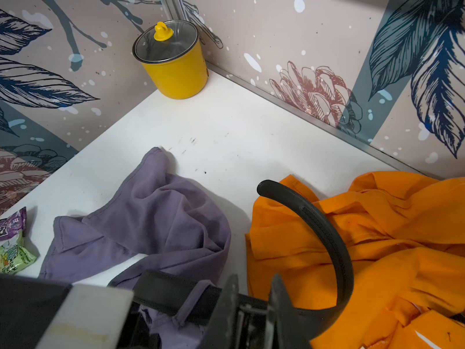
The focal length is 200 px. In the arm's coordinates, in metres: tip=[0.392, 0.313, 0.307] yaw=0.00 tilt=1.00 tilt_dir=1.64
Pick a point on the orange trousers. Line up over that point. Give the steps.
Orange trousers: pixel (414, 241)
Going straight down, the gripper lands at: (271, 293)
Offset right in the picture ~ 0.223 m
Offset up in the picture ~ 0.066 m
Picture right, in the arm's axes = (cos(yaw), sin(yaw)) = (cos(0.00), sin(0.00)) = (1.000, 0.000)
Picture up, in the arm's axes = (-sin(yaw), cos(yaw)) = (0.000, 1.000)
Move = offset right * picture right + offset up * picture up = 0.223 * (1.000, 0.000) + 0.066 * (0.000, 1.000) = (0.223, 0.066) m
Target = tip + move = (0.392, 0.313) + (0.223, 0.066) = (0.615, 0.379) m
Distance to move = sqrt(0.223**2 + 0.066**2) = 0.233 m
Lined up already (within 0.02 m)? 0.233 >= 0.02, so no
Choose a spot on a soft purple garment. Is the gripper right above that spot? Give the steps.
Soft purple garment: pixel (163, 217)
Going straight down, the gripper lands at: (271, 293)
Offset right in the picture ~ -0.201 m
Offset up in the picture ~ 0.116 m
Picture right, in the arm's axes = (cos(yaw), sin(yaw)) = (cos(0.00), sin(0.00)) = (1.000, 0.000)
Picture up, in the arm's axes = (-sin(yaw), cos(yaw)) = (0.000, 1.000)
Move = offset right * picture right + offset up * picture up = -0.201 * (1.000, 0.000) + 0.116 * (0.000, 1.000) = (-0.201, 0.116) m
Target = tip + move = (0.392, 0.313) + (-0.201, 0.116) = (0.191, 0.429) m
Distance to move = sqrt((-0.201)**2 + 0.116**2) = 0.232 m
Lined up (within 0.02 m)? 0.232 >= 0.02, so no
